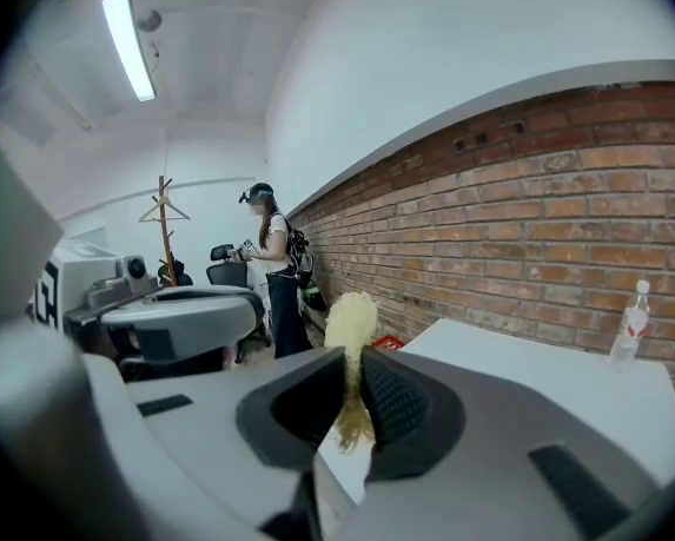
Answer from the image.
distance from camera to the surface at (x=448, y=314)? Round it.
The surface at (x=448, y=314) sits about 0.62 m away.

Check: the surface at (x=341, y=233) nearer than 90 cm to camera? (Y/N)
N.

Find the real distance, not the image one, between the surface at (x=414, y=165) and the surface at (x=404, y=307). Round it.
They're about 0.64 m apart.

